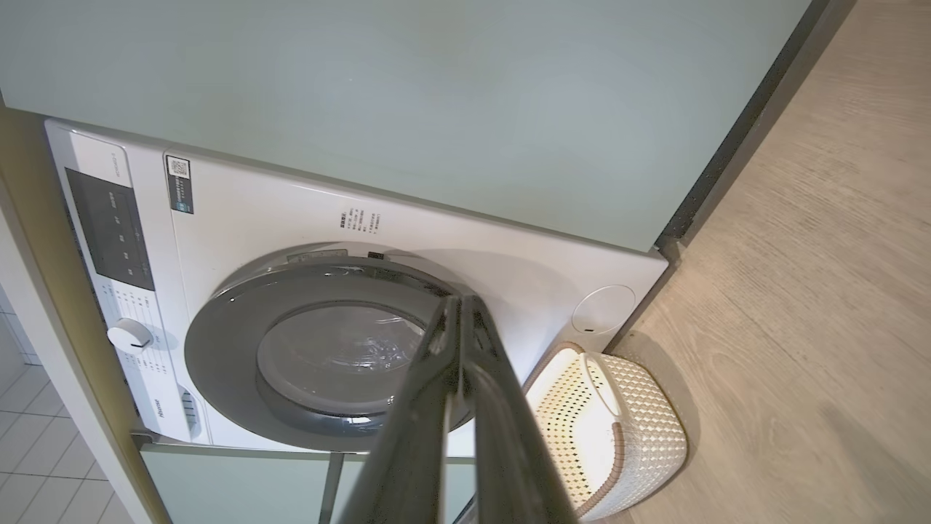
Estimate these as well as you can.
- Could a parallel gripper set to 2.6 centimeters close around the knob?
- No
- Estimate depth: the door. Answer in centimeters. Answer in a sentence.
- The picture puts the door at a depth of 51 centimeters.
